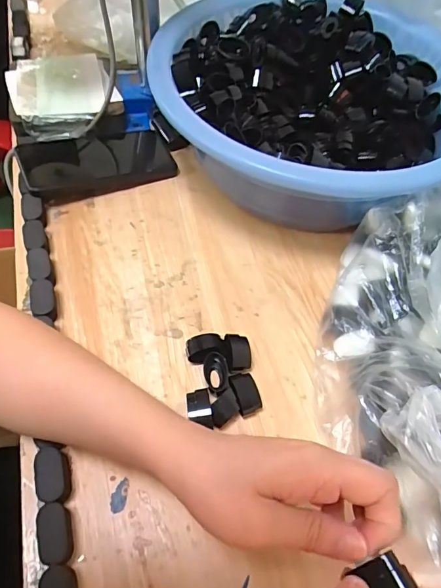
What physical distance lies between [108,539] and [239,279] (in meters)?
0.25

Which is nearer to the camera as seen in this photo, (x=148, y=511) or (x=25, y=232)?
(x=148, y=511)

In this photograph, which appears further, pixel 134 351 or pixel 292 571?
pixel 134 351

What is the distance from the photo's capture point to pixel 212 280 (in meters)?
0.41

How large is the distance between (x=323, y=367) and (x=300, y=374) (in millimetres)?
31

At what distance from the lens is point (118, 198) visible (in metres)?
0.47

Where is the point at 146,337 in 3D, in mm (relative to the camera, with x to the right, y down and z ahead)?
(-66, 39, 366)

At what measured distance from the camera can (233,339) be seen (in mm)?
356

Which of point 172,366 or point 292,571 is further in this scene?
point 172,366

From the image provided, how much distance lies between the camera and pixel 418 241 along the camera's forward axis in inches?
14.18

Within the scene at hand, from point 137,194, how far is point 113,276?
0.12 meters

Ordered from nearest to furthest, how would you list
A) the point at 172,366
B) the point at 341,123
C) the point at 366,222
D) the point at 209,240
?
1. the point at 172,366
2. the point at 366,222
3. the point at 209,240
4. the point at 341,123

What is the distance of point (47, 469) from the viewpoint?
0.28 meters

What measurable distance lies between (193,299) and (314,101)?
298 millimetres

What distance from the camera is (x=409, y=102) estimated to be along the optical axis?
0.47m

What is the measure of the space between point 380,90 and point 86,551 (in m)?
0.54

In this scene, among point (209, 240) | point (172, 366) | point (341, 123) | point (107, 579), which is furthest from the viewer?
point (341, 123)

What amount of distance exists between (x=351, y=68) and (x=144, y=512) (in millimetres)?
519

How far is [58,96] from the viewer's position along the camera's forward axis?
1.655 ft

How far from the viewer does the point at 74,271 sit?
1.325 ft

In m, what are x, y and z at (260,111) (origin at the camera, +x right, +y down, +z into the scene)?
(0.047, -0.208, 0.488)

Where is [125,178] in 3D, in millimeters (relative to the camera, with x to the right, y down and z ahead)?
(-104, -126, 465)

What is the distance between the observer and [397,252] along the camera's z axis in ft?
1.17
